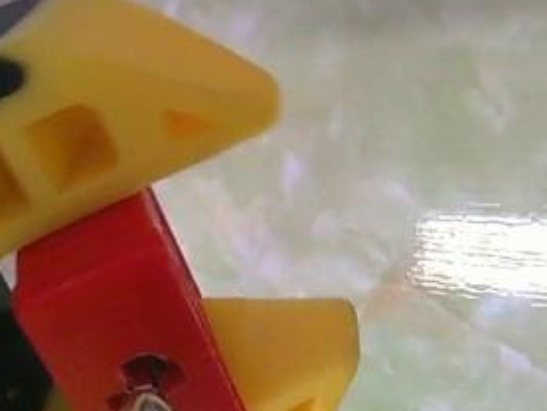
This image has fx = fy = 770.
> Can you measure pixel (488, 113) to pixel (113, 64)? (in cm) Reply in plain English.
Pixel (113, 64) lies at a distance from pixel (488, 113) of about 16.4 cm.
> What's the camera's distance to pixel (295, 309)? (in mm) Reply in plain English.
Looking through the camera, pixel (295, 309) is about 130 mm away.
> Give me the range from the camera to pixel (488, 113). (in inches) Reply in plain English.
The camera sees pixel (488, 113) at a depth of 9.3 in.
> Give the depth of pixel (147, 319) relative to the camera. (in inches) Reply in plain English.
The distance from the camera to pixel (147, 319) is 3.8 in.
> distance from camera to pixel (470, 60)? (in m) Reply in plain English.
The z-distance from the camera to pixel (470, 60) is 0.234 m.
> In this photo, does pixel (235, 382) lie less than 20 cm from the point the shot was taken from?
Yep.
